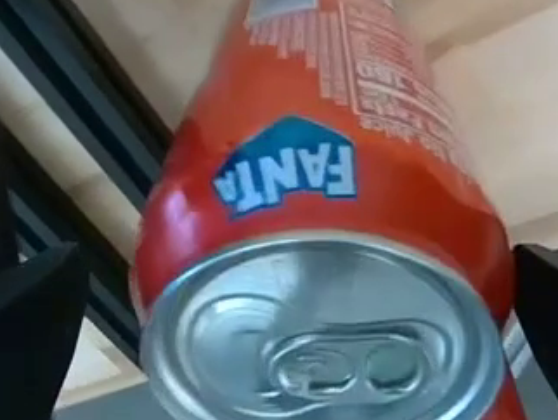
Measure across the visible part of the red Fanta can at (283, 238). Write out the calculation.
Physical size ≈ 6.0 cm
Edge pixels: (136, 258), (497, 211)
Size in pixels = √((497 - 136)² + (258 - 211)²) = 364 px
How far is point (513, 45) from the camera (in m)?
0.179
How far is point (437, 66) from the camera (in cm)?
18.6
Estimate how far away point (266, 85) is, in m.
0.100
